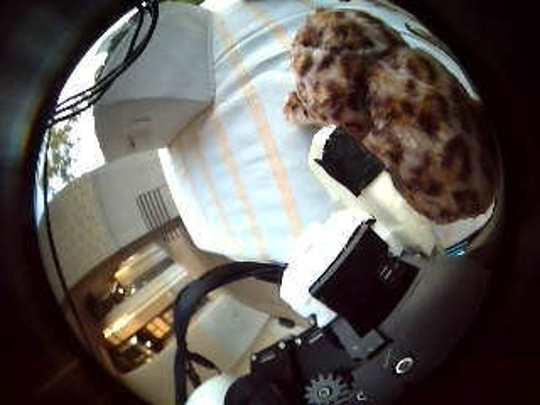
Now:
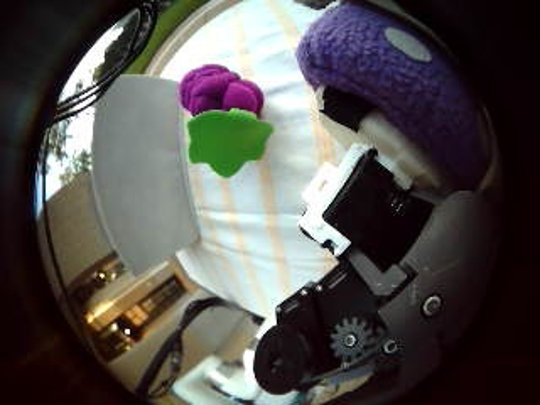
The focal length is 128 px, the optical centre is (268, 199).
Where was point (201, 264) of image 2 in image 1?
[210, 180]
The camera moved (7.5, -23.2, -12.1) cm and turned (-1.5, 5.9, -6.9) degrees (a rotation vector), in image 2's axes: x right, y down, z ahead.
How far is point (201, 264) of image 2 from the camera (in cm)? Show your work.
Same point in image 1: (210, 180)
Lens distortion: too large to triangulate
Depth ≈ 31.2 cm
